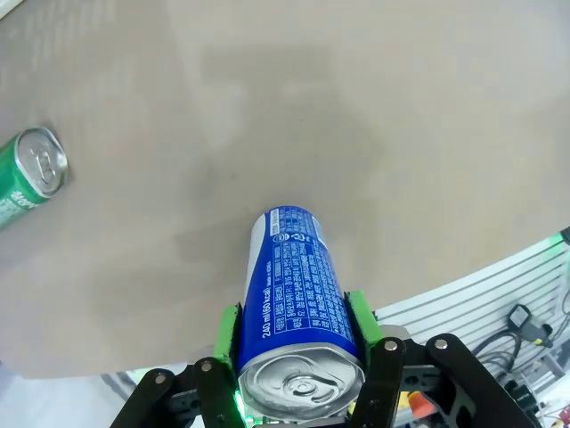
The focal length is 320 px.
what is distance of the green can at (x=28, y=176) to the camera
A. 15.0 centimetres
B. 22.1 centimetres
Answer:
A
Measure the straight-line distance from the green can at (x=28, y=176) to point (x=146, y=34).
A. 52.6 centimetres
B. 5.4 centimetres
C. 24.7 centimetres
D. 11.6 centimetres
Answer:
D
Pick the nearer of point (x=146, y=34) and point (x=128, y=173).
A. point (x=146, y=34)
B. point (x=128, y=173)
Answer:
A
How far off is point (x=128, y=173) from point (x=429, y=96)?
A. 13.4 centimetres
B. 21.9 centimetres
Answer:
B
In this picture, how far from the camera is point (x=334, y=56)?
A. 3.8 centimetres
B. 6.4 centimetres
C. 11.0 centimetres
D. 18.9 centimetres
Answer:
D
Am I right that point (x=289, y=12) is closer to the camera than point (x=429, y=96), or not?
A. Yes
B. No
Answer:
A
